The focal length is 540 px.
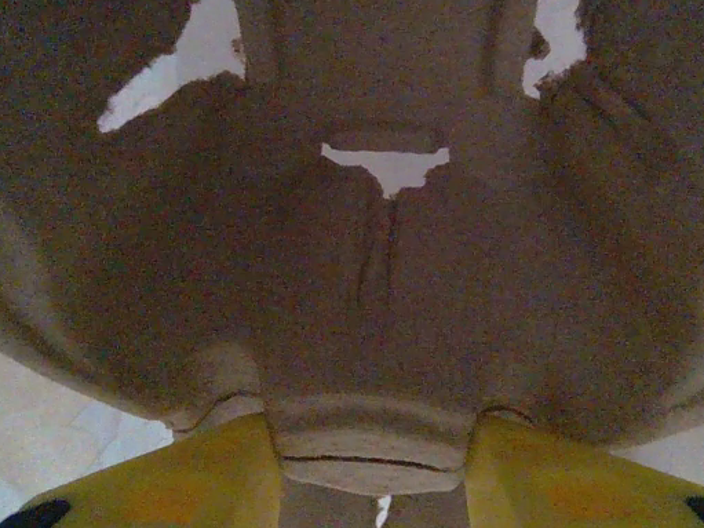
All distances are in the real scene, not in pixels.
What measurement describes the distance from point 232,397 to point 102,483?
29mm

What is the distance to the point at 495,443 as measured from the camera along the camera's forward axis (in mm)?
79

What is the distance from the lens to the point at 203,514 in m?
0.06

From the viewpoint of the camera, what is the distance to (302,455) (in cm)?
8.9

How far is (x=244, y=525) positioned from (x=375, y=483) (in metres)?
0.03

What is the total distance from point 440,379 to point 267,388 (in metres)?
0.03

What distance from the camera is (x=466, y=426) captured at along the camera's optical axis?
0.278 feet

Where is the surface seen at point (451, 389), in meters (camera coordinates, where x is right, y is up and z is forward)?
(0.016, -0.020, 0.087)

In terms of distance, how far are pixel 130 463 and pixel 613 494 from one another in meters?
0.06

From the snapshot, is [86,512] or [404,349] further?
[404,349]

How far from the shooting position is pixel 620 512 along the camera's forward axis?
0.07 metres

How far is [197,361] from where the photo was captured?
96 mm

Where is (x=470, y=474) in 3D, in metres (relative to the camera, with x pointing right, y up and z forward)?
(0.019, -0.034, 0.087)

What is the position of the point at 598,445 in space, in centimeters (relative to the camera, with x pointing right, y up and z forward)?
(3.8, -2.8, 8.3)

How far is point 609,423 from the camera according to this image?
84 millimetres

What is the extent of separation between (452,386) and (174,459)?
0.04 metres

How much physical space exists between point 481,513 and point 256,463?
0.03 metres

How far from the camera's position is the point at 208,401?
96mm

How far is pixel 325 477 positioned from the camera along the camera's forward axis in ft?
0.30
